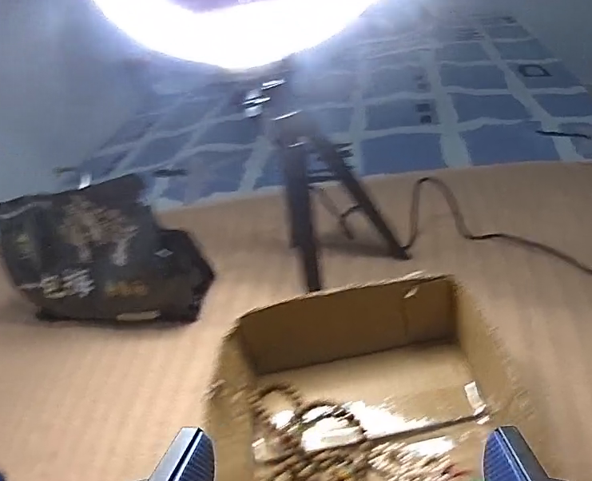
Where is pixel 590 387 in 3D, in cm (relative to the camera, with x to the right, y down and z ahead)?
(19.9, 9.6, 27.9)

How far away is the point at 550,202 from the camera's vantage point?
0.460 m

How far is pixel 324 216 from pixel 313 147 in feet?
0.537

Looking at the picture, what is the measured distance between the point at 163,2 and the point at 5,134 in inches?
24.12

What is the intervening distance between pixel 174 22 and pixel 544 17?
1.414 metres

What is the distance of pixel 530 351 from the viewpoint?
1.053 feet

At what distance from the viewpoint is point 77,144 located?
0.960m

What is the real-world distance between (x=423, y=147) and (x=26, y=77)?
732 mm

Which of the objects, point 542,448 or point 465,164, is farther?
point 465,164

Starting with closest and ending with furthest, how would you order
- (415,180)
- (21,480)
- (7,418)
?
(21,480) < (7,418) < (415,180)

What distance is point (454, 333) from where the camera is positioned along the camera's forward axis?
33.6 cm

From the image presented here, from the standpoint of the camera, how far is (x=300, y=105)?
361 millimetres

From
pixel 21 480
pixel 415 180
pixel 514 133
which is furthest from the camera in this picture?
pixel 514 133

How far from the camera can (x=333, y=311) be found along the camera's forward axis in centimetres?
33.5

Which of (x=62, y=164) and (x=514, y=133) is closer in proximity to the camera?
(x=514, y=133)

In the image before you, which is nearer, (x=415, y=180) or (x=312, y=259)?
(x=312, y=259)

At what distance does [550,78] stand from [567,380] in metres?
0.699

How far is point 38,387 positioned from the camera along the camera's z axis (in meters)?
0.419

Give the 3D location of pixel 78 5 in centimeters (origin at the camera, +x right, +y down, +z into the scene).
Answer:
(-49.2, -53.6, 93.9)

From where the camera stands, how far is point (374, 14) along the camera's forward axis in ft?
3.232

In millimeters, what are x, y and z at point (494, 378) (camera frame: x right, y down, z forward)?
(117, 80, 266)

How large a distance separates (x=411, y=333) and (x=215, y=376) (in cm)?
14.3

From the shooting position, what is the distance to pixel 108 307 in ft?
1.483
